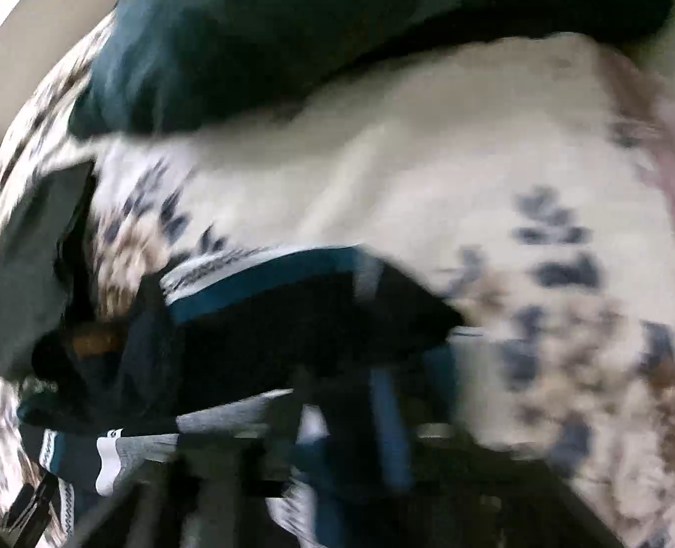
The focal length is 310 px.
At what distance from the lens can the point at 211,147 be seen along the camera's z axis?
246mm

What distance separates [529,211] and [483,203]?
3.6 cm

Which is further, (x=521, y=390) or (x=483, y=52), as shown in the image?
(x=483, y=52)

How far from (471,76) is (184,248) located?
0.948 feet

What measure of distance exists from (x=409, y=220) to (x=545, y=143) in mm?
141

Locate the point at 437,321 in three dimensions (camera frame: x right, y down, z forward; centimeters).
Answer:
(6.0, 2.8, 17.5)

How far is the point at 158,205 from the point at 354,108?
192 mm

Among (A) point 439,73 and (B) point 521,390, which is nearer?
(B) point 521,390

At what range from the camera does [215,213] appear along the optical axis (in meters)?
0.23

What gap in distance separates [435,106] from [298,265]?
168 mm

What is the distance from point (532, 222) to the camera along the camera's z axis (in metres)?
0.18

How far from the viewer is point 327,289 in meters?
0.19

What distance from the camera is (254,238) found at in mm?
215

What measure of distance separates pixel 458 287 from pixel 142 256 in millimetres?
258

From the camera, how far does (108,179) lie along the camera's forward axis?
27.4 cm

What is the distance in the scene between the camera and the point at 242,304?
19.4cm

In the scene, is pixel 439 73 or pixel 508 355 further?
pixel 439 73

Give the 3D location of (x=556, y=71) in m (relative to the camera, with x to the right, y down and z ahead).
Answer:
(0.224, -0.215, 0.202)

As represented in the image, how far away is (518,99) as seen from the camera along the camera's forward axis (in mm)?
202

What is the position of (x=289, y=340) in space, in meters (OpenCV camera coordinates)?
(-0.030, 0.041, 0.185)

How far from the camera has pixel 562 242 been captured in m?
0.17
